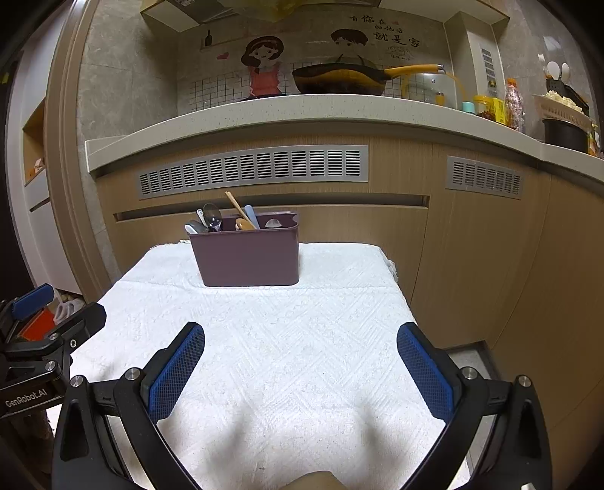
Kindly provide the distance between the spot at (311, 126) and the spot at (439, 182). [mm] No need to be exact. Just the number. 316
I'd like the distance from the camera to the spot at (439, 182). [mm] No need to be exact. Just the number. 448
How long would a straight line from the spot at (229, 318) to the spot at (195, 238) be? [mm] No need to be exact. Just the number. 145
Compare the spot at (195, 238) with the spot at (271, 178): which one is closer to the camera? spot at (195, 238)
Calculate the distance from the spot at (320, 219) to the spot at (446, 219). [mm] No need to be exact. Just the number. 314
